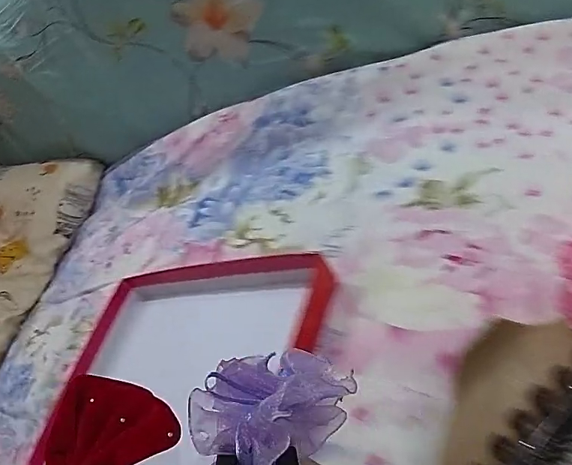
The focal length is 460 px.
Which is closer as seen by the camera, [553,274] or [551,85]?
[553,274]

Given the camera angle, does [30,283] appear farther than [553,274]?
Yes

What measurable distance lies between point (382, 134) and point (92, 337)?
1.013ft

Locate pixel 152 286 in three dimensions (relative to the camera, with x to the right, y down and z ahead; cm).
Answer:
(-11.9, 4.6, 40.0)

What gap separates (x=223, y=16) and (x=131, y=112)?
19.0 centimetres

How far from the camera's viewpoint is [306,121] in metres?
0.447

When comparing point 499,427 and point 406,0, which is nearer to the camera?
point 499,427

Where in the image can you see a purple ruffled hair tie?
[271, 399]

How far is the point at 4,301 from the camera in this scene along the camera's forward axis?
54.2 centimetres

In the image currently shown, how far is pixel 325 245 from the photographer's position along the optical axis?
34.5 centimetres

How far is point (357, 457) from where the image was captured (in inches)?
8.49

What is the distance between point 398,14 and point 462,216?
0.718ft

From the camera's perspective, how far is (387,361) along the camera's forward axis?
9.71 inches

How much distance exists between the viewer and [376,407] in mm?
230

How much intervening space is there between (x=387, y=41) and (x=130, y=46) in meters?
0.283

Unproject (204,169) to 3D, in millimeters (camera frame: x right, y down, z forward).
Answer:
(-88, -72, 506)

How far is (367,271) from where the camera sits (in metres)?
0.307

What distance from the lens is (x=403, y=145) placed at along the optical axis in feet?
1.247

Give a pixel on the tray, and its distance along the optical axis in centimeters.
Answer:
(316, 297), 28.1 centimeters
